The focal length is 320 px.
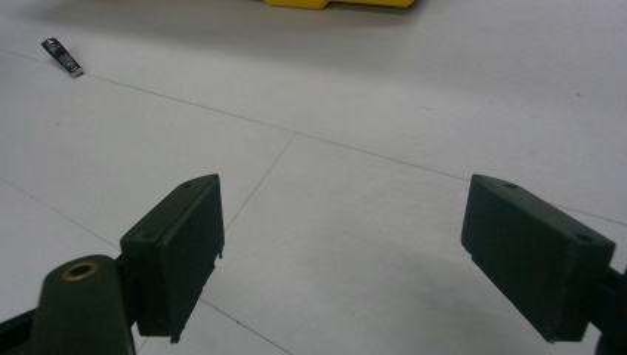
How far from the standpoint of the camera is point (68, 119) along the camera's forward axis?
0.22 m

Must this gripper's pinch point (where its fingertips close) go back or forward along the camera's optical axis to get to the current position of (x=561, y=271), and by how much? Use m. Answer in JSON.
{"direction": "back", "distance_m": 0.049}

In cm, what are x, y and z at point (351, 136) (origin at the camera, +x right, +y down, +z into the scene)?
(2.0, -2.1, 16.8)

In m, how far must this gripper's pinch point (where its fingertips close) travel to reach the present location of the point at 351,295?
0.04

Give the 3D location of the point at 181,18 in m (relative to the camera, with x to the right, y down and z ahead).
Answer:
(-0.116, -0.140, 0.281)

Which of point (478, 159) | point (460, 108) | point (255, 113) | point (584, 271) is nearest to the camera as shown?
point (584, 271)

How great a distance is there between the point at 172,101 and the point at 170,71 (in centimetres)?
3.6

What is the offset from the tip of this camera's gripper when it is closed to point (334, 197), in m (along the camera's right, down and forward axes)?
(0.001, 0.003, 0.035)

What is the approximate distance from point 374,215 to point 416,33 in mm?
141

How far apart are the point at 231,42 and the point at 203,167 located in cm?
12.2

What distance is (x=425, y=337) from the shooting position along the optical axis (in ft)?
0.36

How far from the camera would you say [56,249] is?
0.511 feet

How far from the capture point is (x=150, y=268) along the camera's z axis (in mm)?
63

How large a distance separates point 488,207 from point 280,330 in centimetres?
8.3

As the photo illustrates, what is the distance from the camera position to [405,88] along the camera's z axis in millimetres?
184

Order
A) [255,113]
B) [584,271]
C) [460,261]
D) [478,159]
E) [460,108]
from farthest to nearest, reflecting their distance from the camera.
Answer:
[255,113]
[460,108]
[478,159]
[460,261]
[584,271]

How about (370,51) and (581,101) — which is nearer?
(581,101)

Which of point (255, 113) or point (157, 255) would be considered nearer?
point (157, 255)

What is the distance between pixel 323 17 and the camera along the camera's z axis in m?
0.24

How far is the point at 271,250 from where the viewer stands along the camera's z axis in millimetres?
137

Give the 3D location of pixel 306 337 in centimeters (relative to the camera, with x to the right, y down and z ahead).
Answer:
(-0.2, 5.8, 11.5)

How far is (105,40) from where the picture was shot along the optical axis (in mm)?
279

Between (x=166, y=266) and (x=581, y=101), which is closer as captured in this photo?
(x=166, y=266)

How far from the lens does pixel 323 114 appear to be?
0.18m

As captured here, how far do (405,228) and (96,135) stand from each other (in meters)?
0.20

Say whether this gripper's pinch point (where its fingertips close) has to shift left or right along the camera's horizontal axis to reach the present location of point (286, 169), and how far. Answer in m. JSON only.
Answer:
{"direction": "left", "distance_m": 0.022}

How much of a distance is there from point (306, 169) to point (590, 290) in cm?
11.6
